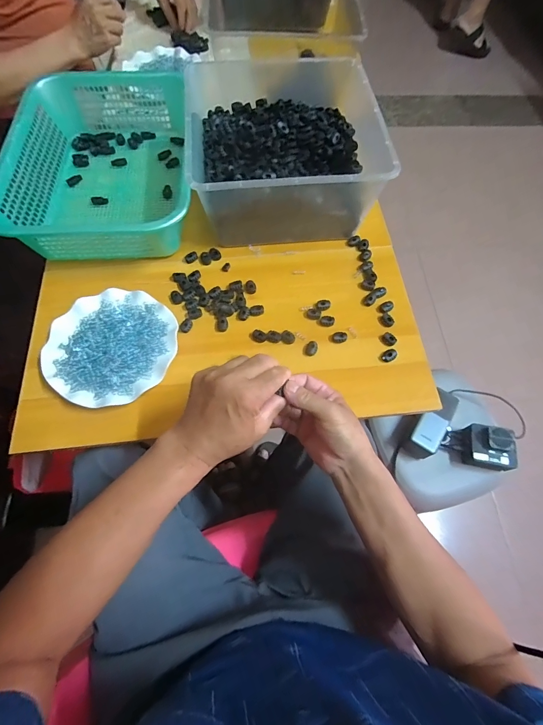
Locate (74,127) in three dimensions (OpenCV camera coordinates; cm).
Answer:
(-39.2, -46.7, 67.1)

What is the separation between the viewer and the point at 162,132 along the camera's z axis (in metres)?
0.692

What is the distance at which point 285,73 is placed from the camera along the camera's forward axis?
2.551 feet

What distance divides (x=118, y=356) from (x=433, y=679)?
1.590 feet

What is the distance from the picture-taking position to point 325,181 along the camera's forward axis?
0.467 metres

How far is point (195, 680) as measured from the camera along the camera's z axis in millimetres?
323

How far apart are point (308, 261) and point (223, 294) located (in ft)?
0.515

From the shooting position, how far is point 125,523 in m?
0.308

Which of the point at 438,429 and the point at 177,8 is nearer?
the point at 438,429

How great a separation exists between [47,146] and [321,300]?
1.892 feet

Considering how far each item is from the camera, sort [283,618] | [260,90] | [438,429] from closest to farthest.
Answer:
[283,618] < [438,429] < [260,90]

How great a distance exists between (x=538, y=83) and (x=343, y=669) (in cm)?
245.7

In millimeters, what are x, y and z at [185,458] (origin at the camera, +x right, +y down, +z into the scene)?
(-83, 93, 325)

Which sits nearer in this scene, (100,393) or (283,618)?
(283,618)

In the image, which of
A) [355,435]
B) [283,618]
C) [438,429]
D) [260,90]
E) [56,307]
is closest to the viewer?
[355,435]

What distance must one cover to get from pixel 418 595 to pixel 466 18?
2.424 m

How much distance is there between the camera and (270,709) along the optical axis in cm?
26.1

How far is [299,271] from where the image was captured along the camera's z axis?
1.860ft

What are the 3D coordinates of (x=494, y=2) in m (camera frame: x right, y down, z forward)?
(1.076, -1.734, 1.625)

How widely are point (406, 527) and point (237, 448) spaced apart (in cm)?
19.5

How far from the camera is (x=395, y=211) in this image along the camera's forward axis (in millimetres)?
1118

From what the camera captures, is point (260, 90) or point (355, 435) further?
point (260, 90)

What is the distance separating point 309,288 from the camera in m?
0.555
